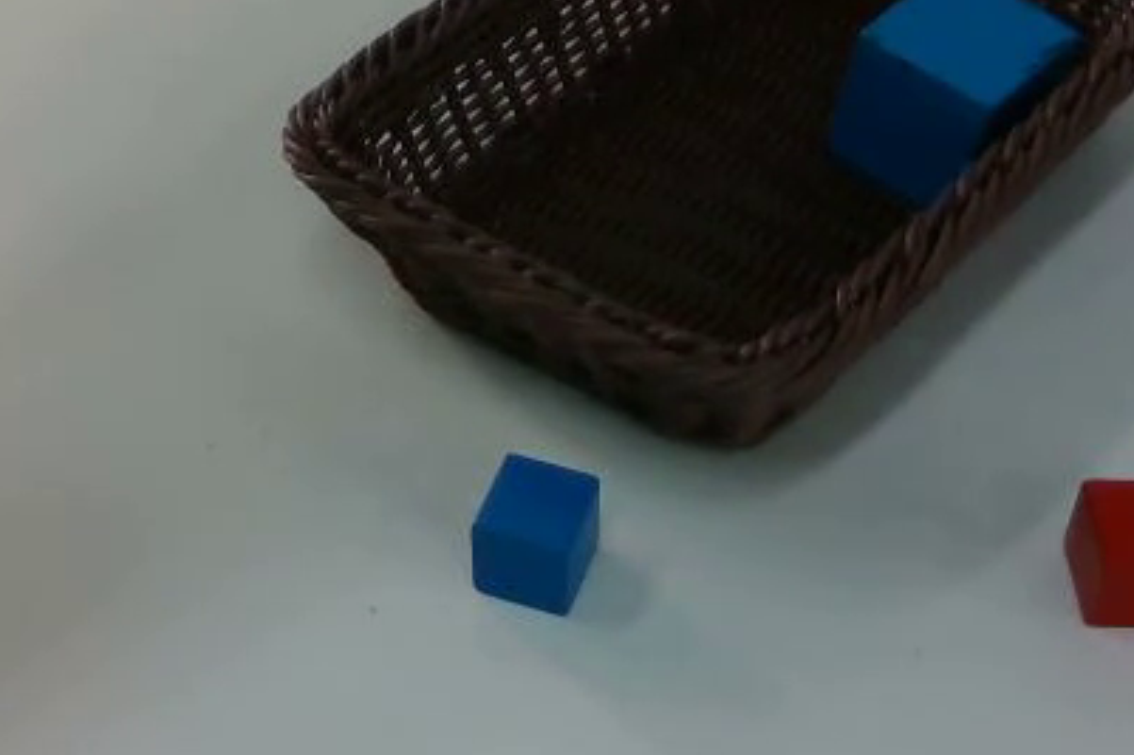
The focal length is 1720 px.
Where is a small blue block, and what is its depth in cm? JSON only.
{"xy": [535, 527], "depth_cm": 46.2}
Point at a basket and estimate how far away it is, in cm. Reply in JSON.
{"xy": [581, 148], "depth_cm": 60.0}
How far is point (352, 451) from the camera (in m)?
0.52
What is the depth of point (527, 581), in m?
0.47
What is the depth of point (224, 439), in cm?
53.0
